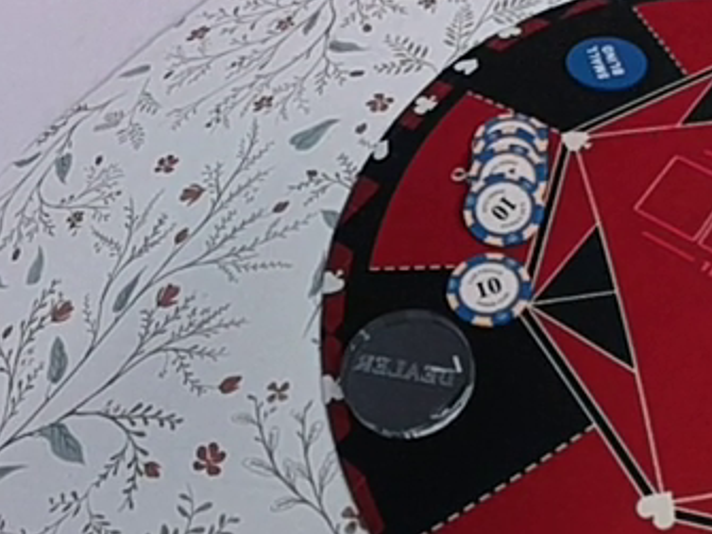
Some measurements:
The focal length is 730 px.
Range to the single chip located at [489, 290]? 335 mm.
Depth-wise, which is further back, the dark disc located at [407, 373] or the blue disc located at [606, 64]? The blue disc.
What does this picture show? Part of a red and black poker mat on a floral-patterned surface, with blue and white poker chips, a dark dealer button and a blue small blind button on it.
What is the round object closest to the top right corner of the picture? A small blind button
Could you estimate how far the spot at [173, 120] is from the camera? 486 mm.
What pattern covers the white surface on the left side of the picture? Flowers, leaves and branches
